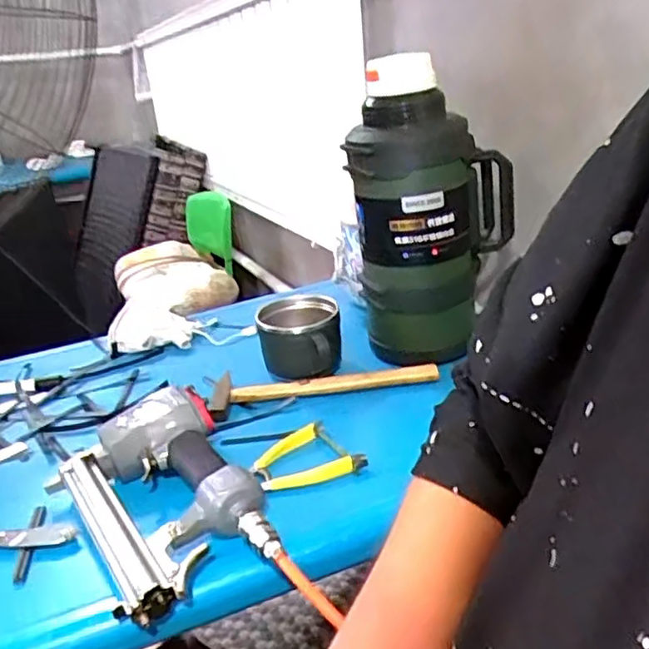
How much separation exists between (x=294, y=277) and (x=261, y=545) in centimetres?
133.3

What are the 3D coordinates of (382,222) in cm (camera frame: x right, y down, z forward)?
(6.8, -12.0, 74.8)

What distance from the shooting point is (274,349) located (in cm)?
80.4

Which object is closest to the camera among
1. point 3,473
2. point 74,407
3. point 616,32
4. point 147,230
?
point 616,32

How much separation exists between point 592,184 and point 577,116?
48.5cm

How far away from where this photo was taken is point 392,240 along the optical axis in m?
0.747

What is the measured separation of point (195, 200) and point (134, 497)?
153.7 cm

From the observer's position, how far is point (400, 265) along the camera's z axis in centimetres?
77.2

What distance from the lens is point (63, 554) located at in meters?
0.567

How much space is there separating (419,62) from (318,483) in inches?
18.79

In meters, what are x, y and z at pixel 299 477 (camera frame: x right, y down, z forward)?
(-0.024, 0.145, 0.604)

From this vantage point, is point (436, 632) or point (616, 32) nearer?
point (436, 632)

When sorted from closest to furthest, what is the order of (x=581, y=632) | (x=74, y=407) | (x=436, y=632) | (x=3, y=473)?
(x=581, y=632) < (x=436, y=632) < (x=3, y=473) < (x=74, y=407)

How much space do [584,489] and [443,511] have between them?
12.9cm

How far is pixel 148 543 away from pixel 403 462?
0.813 feet

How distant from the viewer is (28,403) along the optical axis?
83.3 centimetres

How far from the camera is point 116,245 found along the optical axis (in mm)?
2450

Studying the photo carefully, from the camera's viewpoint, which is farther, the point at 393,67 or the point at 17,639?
the point at 393,67

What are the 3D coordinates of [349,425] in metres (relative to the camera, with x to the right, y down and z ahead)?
(0.028, 0.110, 0.693)

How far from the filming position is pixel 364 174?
0.721 meters

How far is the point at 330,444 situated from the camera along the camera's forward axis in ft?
2.205

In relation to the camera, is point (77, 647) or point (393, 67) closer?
point (77, 647)

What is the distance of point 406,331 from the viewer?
795 millimetres
